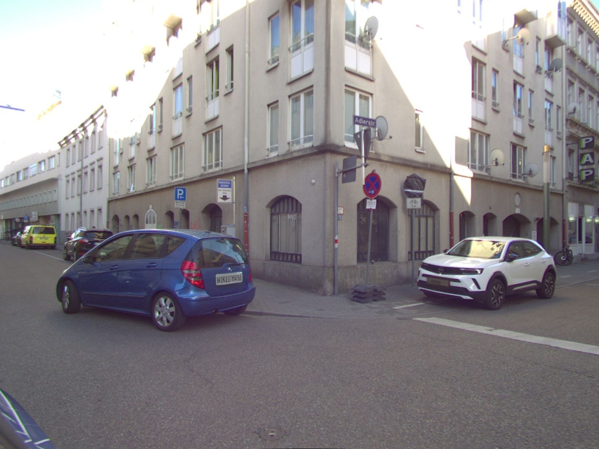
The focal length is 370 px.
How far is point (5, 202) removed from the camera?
5488 centimetres

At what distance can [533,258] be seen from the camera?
29.1ft

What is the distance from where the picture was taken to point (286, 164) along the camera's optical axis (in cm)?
1049

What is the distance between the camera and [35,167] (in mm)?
44557

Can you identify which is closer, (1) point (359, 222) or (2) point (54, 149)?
(1) point (359, 222)

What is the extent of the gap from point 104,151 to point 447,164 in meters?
23.7

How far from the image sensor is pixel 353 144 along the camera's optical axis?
32.4ft

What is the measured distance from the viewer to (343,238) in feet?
31.1

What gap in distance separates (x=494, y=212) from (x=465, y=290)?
8.11 m

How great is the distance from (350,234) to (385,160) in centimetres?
237

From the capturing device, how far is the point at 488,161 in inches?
562

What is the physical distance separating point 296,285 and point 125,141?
17816 mm

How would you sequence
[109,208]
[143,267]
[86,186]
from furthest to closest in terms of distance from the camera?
[86,186] > [109,208] > [143,267]

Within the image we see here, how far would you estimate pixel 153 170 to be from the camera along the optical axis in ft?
63.5

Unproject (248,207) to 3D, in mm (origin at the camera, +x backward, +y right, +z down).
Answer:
(-12015, -1629, -545)

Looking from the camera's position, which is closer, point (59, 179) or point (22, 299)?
point (22, 299)

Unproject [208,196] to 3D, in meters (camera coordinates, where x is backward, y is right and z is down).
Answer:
(-14.25, -3.43, -1.03)

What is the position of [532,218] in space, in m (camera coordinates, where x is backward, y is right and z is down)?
(-16.58, 10.51, -0.26)

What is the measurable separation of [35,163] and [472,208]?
160ft

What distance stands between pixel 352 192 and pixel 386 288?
286 centimetres

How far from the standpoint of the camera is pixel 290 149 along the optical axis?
10496mm

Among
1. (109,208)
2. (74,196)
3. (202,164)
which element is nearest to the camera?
(202,164)

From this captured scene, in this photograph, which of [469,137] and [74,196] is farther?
[74,196]
